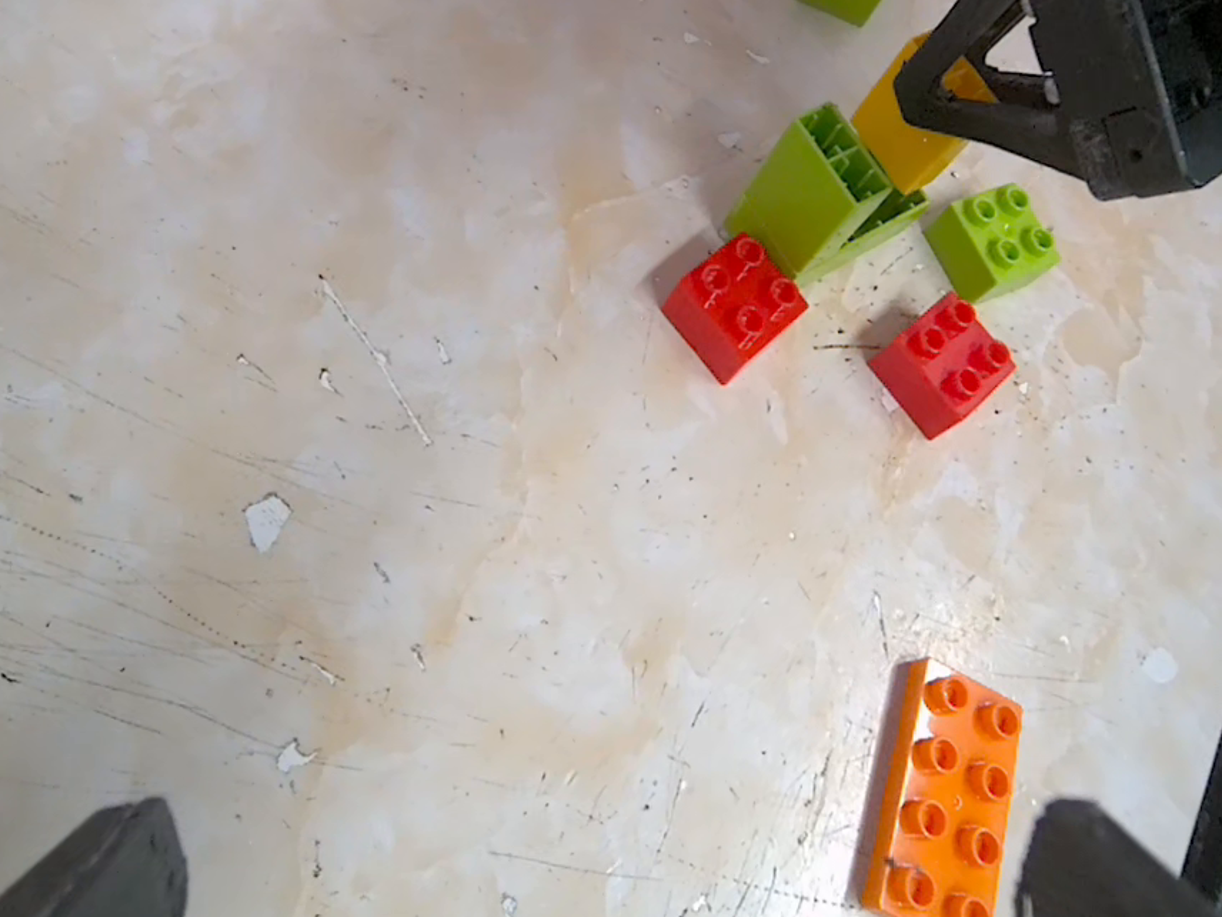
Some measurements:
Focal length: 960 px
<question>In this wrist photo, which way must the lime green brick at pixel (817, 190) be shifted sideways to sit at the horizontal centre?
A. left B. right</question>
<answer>A</answer>
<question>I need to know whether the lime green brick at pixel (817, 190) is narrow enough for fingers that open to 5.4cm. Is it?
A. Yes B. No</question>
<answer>A</answer>
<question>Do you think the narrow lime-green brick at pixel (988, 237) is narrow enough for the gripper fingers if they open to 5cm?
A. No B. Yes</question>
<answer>B</answer>
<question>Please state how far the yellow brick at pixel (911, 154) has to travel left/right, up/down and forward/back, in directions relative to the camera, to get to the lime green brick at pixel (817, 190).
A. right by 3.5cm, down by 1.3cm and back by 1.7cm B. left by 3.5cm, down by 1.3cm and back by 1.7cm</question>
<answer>B</answer>
